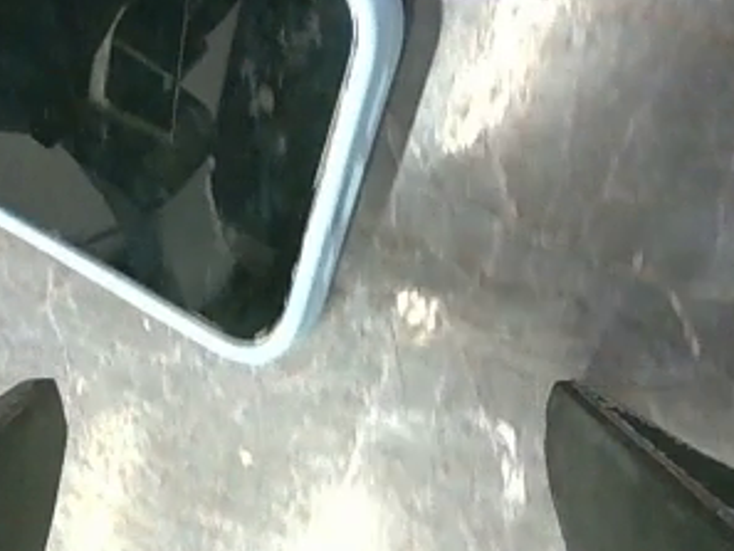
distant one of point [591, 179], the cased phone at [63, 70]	The cased phone at [63, 70].
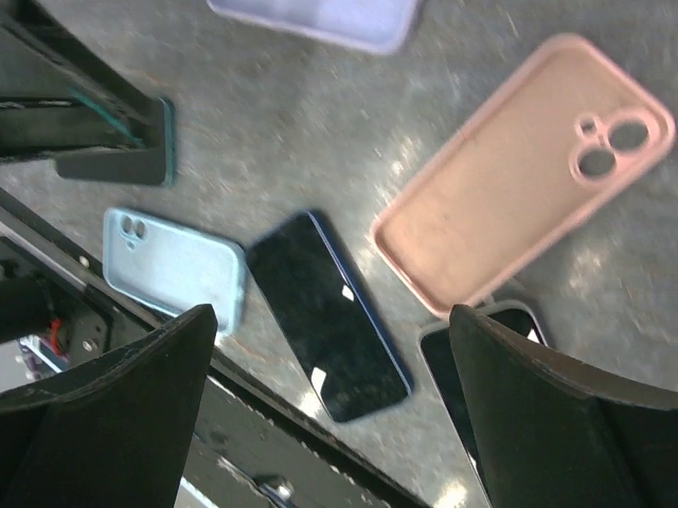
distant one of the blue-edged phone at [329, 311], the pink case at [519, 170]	The blue-edged phone.
